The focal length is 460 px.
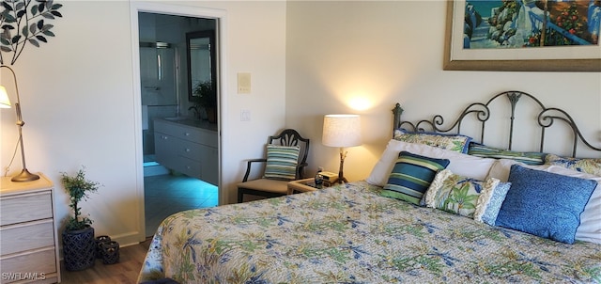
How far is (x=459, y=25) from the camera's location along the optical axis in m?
3.21

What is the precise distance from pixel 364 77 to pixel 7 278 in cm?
303

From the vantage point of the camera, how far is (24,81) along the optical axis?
3279 millimetres

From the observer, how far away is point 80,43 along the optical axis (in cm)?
347

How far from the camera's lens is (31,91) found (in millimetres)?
3312

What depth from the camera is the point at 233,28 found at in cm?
430

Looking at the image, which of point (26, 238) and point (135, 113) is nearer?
point (26, 238)

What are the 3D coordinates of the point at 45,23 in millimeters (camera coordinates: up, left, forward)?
(862, 1851, 3311)

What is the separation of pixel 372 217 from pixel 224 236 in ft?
2.84

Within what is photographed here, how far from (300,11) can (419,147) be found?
2022mm

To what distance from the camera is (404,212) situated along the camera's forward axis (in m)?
2.72

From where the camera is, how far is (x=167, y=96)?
6.70m

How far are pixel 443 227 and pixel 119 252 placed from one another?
8.72ft

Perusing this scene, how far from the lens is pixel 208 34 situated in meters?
5.78

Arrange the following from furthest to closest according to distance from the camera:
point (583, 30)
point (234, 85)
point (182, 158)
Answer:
point (182, 158)
point (234, 85)
point (583, 30)

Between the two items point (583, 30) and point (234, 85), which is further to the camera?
point (234, 85)

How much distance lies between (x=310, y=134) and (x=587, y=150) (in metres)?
2.50

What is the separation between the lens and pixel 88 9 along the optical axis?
347cm

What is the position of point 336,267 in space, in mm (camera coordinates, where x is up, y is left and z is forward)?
(-533, -154, 1938)

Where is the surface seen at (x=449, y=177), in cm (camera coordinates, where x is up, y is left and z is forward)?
(-22, -91, 279)

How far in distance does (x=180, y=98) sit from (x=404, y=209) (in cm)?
472

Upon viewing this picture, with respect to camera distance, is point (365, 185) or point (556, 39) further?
point (365, 185)

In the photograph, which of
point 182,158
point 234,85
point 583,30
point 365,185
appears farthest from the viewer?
point 182,158
